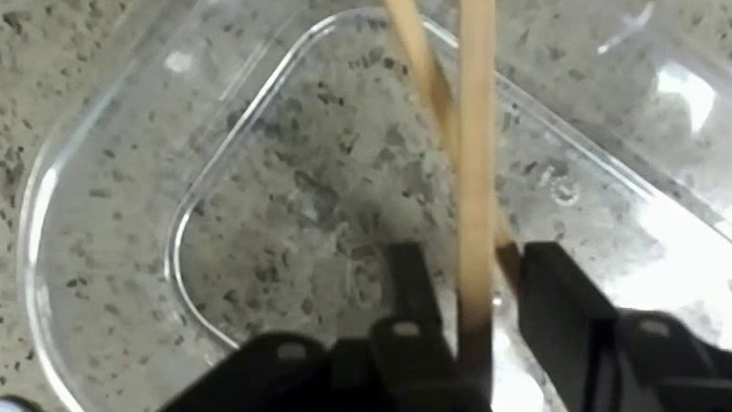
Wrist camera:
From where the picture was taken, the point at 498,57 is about 21 cm away.
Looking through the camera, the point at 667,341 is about 13 cm away.
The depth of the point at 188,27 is 21 cm.
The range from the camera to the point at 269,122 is 21 cm.
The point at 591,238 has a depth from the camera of 21 cm.
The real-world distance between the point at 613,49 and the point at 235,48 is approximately 10 cm.
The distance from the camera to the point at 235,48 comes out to 21 cm.
